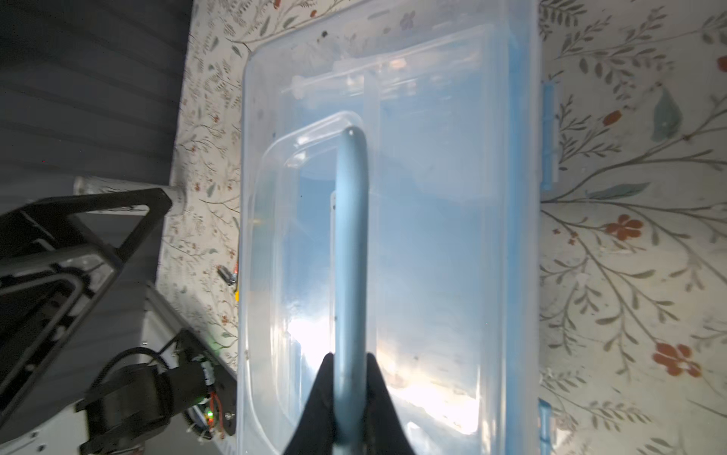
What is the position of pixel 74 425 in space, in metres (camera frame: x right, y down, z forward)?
(-0.329, 0.227, 0.303)

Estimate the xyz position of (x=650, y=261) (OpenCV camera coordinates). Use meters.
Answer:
(0.185, 0.023, 0.157)

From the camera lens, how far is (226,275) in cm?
42.3

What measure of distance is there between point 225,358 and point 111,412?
0.14 meters

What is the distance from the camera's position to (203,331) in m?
0.46

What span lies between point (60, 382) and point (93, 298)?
0.62 metres

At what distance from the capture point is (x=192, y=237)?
49.3 centimetres

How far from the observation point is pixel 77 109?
45.6 cm

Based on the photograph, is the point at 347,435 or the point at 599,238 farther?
the point at 599,238

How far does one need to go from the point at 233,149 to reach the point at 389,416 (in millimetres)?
442

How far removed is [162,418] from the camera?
351mm

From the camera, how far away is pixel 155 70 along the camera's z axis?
0.53 metres

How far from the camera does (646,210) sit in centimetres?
15.9

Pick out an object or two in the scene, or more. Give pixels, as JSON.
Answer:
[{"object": "blue handle", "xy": [350, 244]}]

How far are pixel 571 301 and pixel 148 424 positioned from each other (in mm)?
488

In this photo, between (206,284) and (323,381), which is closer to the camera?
(323,381)

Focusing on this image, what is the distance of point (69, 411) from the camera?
305 mm

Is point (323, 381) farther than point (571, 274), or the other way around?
point (571, 274)
